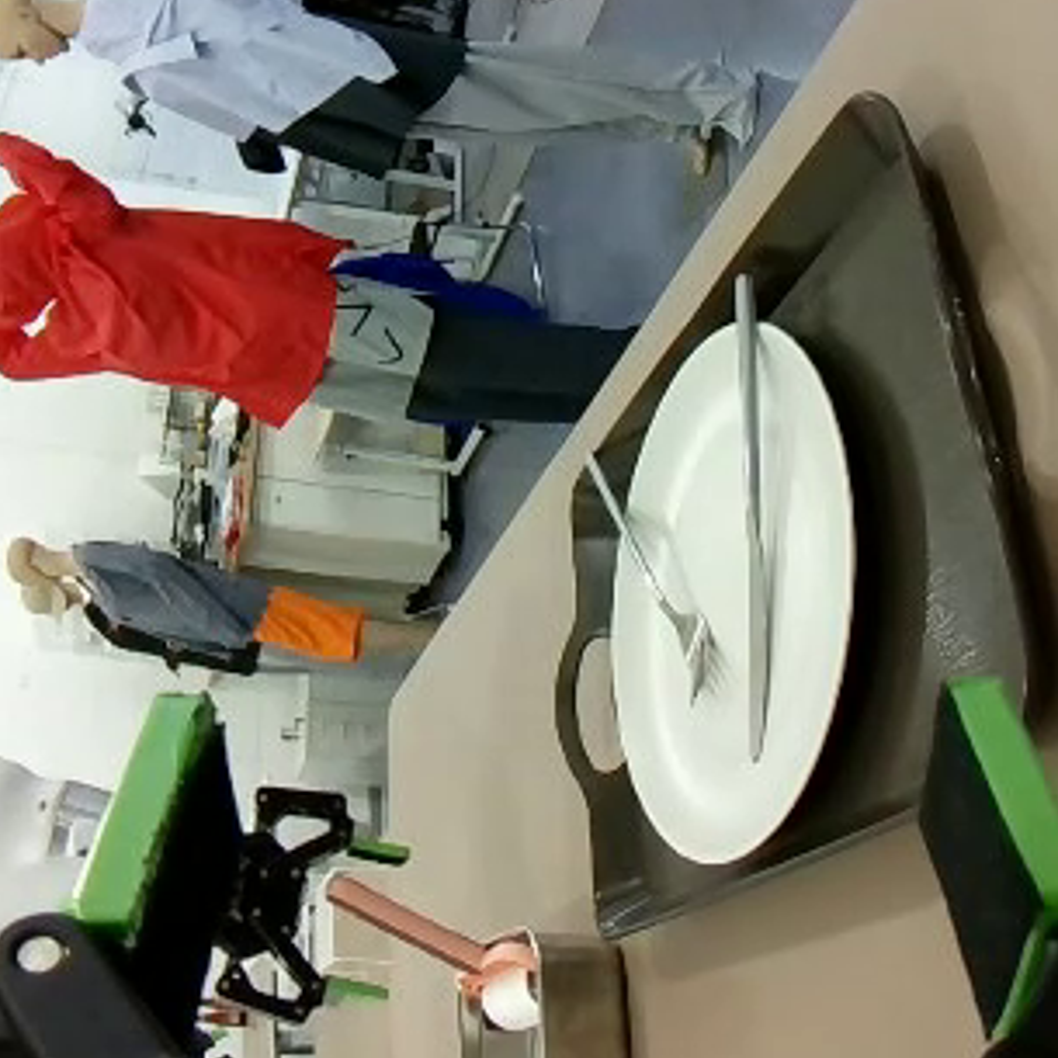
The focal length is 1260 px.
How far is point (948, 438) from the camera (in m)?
0.463
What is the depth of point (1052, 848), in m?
0.103
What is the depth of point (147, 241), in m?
2.546
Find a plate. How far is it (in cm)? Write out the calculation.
Pixel: (730, 594)
Endpoints: (720, 859), (740, 405)
Apparent size = sqrt((740 - 720)**2 + (859 - 405)**2) = 454 px
Real size ~ 21.7 cm
Depth = focal length * real size / apparent size = 1260 * 21.7 / 454 = 60.2 cm
